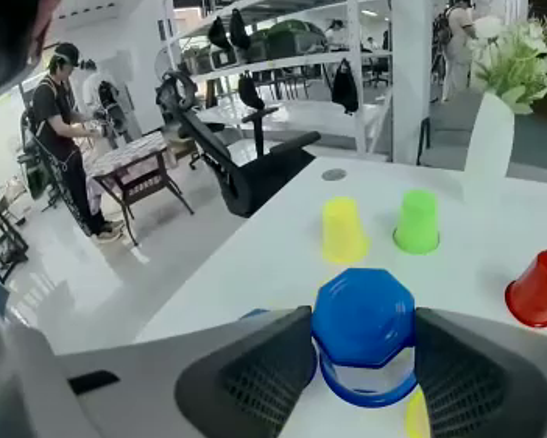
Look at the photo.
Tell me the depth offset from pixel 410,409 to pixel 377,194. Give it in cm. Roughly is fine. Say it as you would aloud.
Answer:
twenty-six centimetres
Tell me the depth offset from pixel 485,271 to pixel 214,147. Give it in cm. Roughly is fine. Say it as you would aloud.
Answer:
eighty-one centimetres
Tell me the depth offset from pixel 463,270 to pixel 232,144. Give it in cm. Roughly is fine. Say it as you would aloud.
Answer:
two hundred sixty-six centimetres
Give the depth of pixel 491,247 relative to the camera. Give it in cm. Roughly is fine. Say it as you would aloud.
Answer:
twenty-four centimetres
